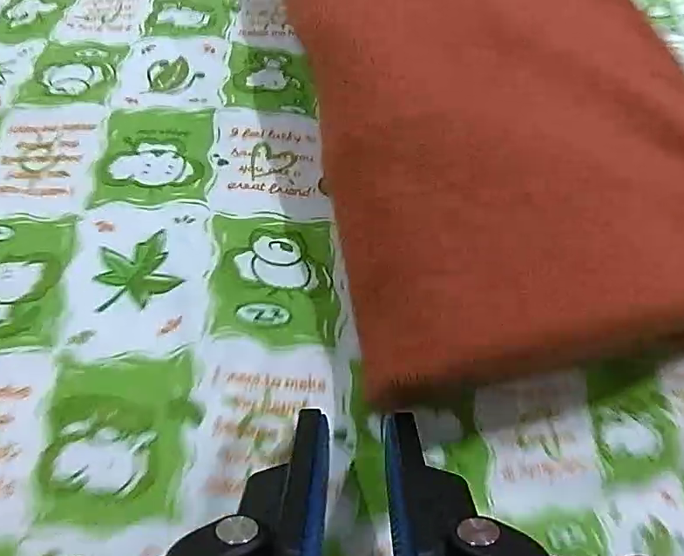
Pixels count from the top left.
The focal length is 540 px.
Measure point [683, 545] to the green-and-white patterned sheet @ [15, 244], straight line. Answer in inches. No need to be exact. -> about 9 inches
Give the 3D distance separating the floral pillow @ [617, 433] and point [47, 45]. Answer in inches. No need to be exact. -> can't see any floral pillow
